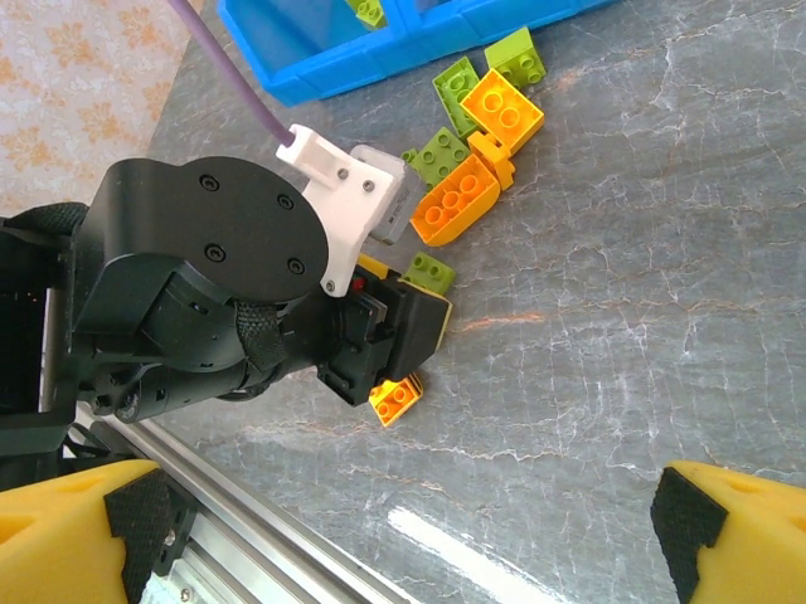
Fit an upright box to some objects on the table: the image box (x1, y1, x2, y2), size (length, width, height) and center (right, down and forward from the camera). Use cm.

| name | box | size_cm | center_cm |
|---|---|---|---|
| orange toy block | [467, 131, 515, 190] | [3.3, 1.6, 3.1] | [6.3, -9.7, 33.3] |
| orange toy block | [461, 69, 544, 156] | [4.8, 3.2, 3.5] | [7.2, -12.4, 33.3] |

